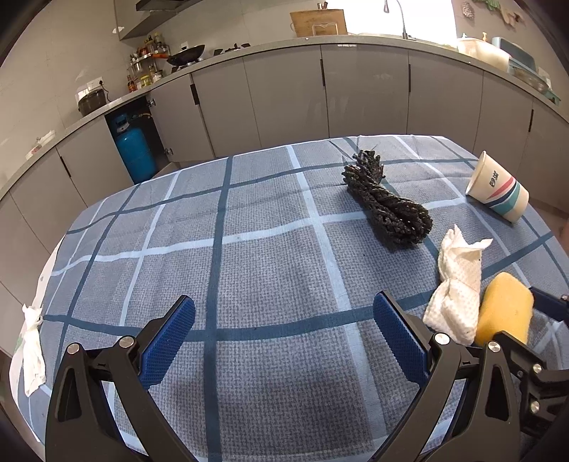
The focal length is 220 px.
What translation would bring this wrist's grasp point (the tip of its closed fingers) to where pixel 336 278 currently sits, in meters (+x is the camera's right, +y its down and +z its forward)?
(0.044, 0.001, 0.040)

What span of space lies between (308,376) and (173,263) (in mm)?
172

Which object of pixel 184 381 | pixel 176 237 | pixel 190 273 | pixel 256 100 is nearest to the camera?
pixel 184 381

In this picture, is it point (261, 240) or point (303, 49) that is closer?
point (261, 240)

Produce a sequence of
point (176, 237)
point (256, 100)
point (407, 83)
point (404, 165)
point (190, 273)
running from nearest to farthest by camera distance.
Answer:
point (190, 273) < point (176, 237) < point (404, 165) < point (407, 83) < point (256, 100)

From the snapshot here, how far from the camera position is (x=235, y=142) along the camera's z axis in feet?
4.360

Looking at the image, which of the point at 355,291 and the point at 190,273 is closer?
the point at 355,291

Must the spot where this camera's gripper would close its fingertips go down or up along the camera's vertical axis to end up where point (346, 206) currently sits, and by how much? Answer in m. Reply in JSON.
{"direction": "up", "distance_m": 0.064}

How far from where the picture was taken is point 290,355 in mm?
133

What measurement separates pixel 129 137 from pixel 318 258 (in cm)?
172.5

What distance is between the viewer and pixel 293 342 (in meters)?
0.140

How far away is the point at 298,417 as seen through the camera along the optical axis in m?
0.100

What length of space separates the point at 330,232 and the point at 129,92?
2291 mm

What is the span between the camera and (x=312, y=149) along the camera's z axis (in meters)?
0.338

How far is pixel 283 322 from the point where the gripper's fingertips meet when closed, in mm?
38

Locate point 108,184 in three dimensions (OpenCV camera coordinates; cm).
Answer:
(-114.2, -32.3, 108.4)

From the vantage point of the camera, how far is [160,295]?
18.4 centimetres

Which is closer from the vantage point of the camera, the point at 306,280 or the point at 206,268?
the point at 306,280

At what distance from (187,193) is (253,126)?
1071 millimetres

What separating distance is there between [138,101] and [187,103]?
0.525 meters

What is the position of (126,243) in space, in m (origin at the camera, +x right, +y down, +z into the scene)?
(-0.216, 0.014, 0.248)

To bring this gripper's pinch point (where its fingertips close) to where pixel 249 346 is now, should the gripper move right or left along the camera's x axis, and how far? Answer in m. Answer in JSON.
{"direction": "left", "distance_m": 0.023}

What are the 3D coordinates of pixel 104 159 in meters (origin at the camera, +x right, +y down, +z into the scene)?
(-1.144, -0.475, 1.014)

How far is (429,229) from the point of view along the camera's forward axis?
16.4cm

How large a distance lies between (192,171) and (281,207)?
0.705 ft

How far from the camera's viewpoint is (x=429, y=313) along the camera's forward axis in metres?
0.124

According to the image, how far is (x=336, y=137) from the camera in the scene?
1097 millimetres
